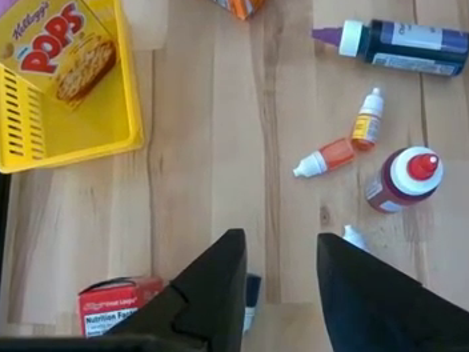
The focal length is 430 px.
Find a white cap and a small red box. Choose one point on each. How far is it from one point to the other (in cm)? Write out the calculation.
White cap: at (352, 28), depth ≈ 34.0 cm
Small red box: at (112, 298), depth ≈ 27.9 cm
Difference across the image ≈ 25.9 cm
Depth difference = 34.0 − 27.9 = 6.1 cm
Distance = √(difference across the image² + depth difference²) = √(25.9² + 6.1²) = 26.6 cm
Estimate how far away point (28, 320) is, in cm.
35.9
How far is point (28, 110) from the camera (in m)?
0.37
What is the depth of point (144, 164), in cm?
37.2
